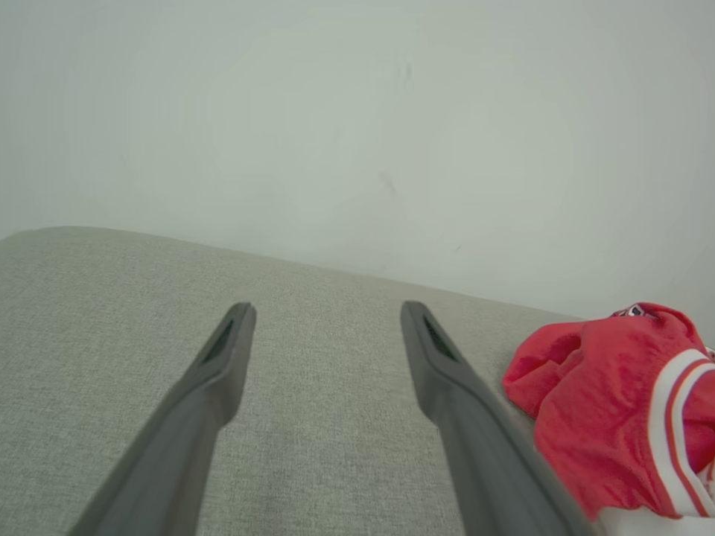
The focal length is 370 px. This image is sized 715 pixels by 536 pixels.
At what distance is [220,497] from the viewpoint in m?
0.167

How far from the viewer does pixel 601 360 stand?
0.766 ft

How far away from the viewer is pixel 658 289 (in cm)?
75.4

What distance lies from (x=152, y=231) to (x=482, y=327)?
0.499 m

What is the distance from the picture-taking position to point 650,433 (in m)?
0.198

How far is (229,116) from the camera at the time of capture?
499 millimetres

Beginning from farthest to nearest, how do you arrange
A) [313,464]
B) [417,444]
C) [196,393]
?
1. [417,444]
2. [313,464]
3. [196,393]

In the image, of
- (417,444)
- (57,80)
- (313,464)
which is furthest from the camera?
(57,80)

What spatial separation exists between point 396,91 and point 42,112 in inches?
19.76

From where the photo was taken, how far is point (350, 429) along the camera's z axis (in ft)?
0.724

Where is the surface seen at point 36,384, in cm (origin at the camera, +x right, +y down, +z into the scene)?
(-18.1, 6.7, 18.6)

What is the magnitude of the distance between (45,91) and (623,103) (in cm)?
84.1

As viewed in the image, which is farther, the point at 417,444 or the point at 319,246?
the point at 319,246

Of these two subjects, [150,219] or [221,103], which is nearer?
[221,103]

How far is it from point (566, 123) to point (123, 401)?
2.162ft

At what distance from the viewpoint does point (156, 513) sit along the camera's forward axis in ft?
0.165

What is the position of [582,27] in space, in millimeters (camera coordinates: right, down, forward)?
(314, -335, 523)

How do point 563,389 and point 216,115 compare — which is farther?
point 216,115

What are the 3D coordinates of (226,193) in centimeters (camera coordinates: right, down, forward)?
(-20.2, -11.4, 54.6)

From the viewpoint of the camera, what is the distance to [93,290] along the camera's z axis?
0.268 metres

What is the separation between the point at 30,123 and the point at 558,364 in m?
0.694

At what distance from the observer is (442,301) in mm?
418

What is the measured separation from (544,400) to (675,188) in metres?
0.618
